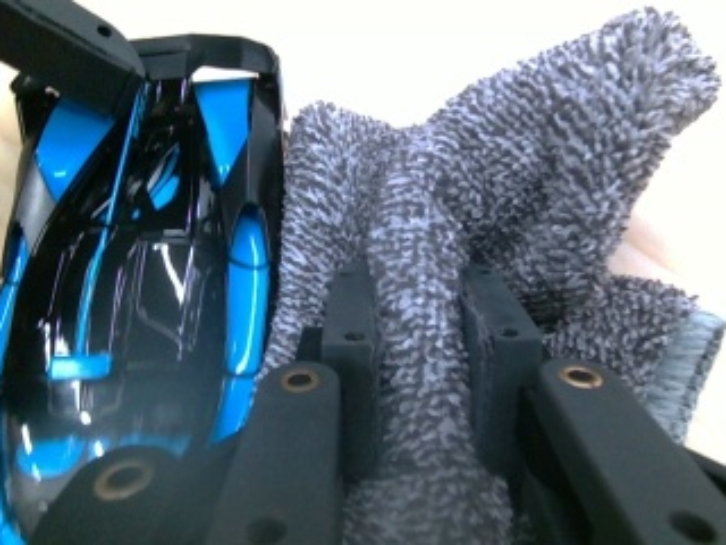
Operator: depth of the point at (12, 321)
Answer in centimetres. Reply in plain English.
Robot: It's 10.4 centimetres away.
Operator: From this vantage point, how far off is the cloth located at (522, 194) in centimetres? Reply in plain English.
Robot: 8.5 centimetres.
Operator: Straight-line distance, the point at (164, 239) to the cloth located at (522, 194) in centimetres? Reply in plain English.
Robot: ~7.4 centimetres
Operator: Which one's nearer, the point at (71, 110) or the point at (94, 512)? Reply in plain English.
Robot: The point at (94, 512) is nearer the lens.
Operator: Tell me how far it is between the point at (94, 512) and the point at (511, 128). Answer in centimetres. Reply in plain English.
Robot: About 8.0 centimetres apart.
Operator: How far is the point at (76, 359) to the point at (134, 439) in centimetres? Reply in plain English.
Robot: 2.0 centimetres or so.
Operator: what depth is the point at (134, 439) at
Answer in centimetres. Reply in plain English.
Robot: That's 9.4 centimetres.
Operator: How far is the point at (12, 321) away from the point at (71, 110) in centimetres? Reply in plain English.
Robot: ~5.6 centimetres
